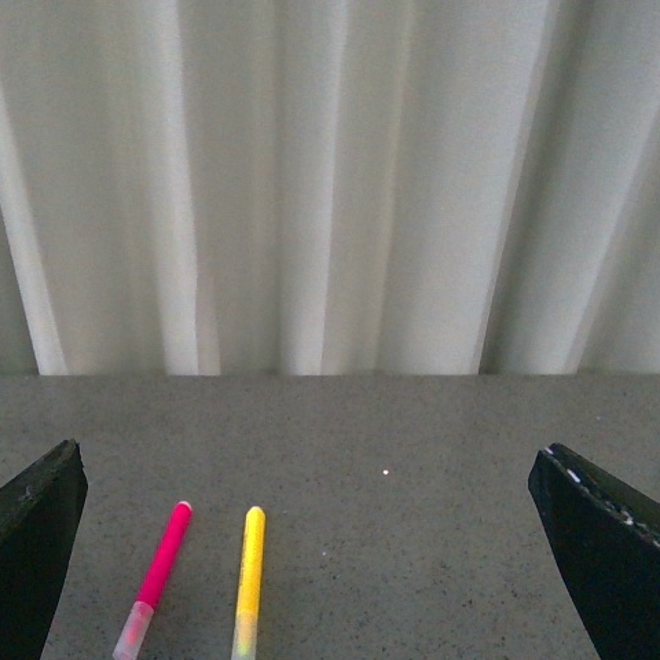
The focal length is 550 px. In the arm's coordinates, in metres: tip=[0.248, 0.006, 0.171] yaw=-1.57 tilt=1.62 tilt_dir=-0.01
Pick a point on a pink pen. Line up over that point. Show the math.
Pink pen: pixel (157, 580)
Spot straight below the gripper: below the picture
Offset right in the picture ≈ -0.085 m
Offset up in the picture ≈ 0.190 m
Picture right, in the arm's axes = (cos(yaw), sin(yaw)) = (cos(-1.57), sin(-1.57)) = (0.001, -1.000)
Picture up, in the arm's axes = (-sin(yaw), cos(yaw)) = (1.000, 0.001)
Move = offset right * picture right + offset up * picture up = -0.085 * (0.001, -1.000) + 0.190 * (1.000, 0.001) = (0.190, 0.085) m
Goal = tip + move = (0.248, 0.006) + (0.190, 0.085) = (0.438, 0.091) m
Distance to move = sqrt(0.190^2 + 0.085^2) = 0.208 m
Lined up to begin with (within 0.02 m)? 0.208 >= 0.02, so no
